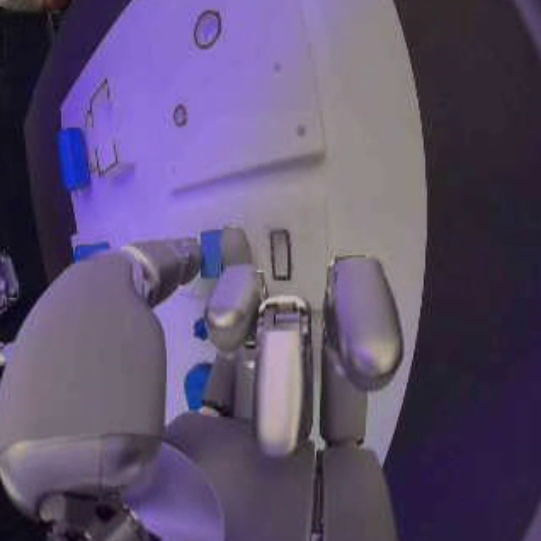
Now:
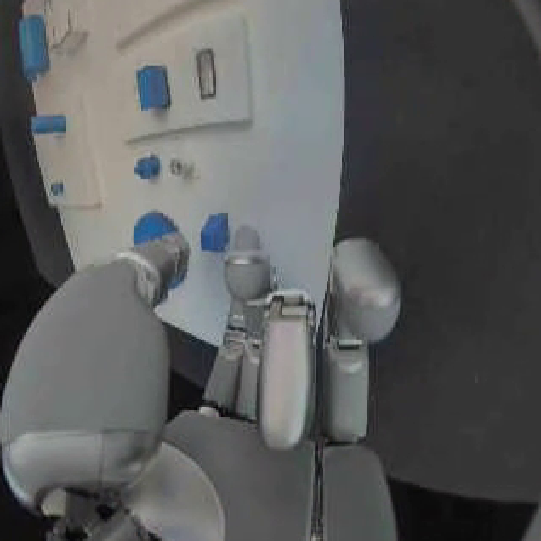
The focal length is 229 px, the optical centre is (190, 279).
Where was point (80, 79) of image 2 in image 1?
[128, 212]
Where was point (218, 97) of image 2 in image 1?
[293, 282]
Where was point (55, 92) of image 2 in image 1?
[98, 217]
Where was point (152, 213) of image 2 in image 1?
[210, 368]
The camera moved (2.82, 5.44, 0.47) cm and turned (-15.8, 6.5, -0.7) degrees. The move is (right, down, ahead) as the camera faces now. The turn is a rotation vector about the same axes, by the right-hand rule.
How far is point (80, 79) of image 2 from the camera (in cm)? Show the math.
Same point in image 1: (128, 212)
Lens distortion: too large to triangulate
Estimated depth ≈ 19.0 cm
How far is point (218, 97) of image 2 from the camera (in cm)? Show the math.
Same point in image 1: (293, 282)
Lens distortion: too large to triangulate
Estimated depth ≈ 12.0 cm
